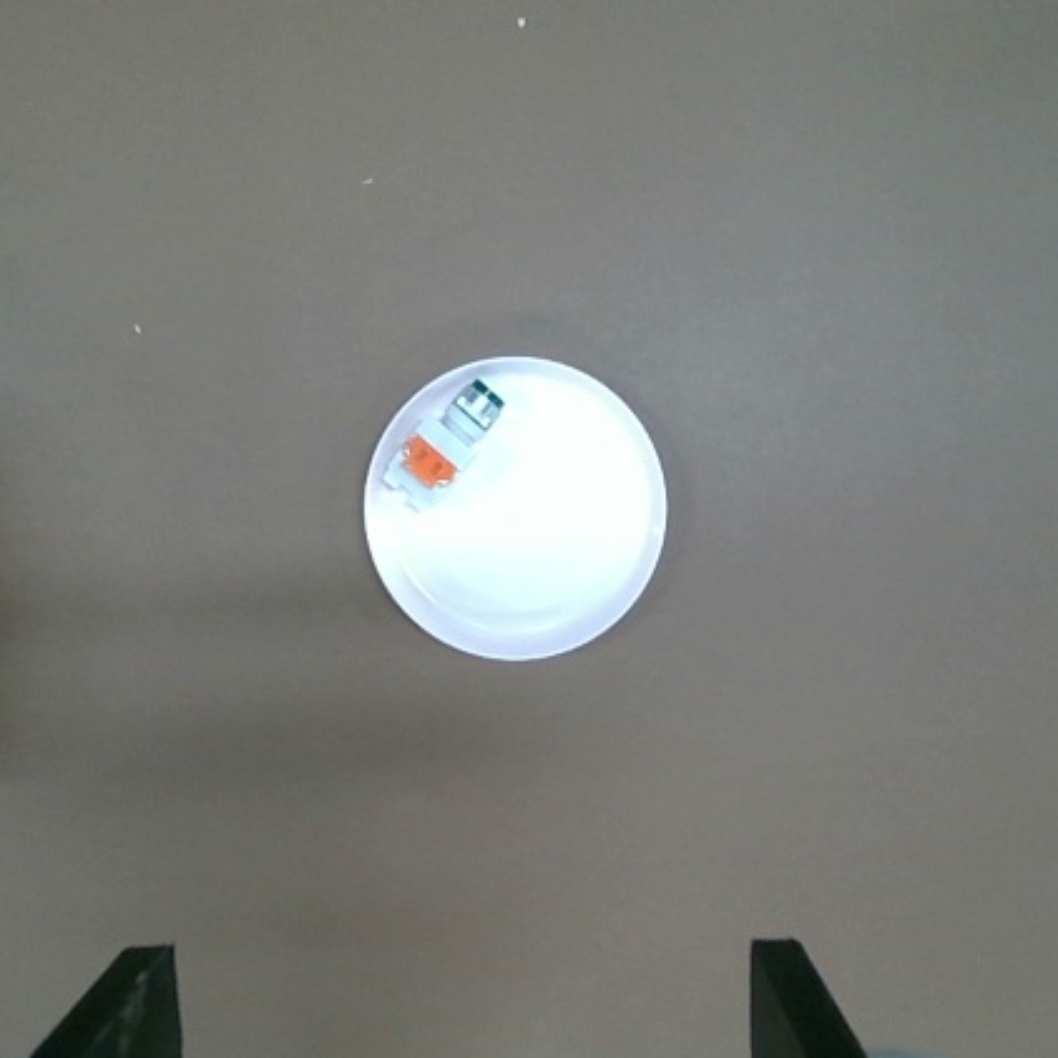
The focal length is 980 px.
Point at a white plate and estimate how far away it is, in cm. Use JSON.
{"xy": [531, 559], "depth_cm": 60.9}
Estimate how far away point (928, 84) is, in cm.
57.0
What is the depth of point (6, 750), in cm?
63.0
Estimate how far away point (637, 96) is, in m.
0.571
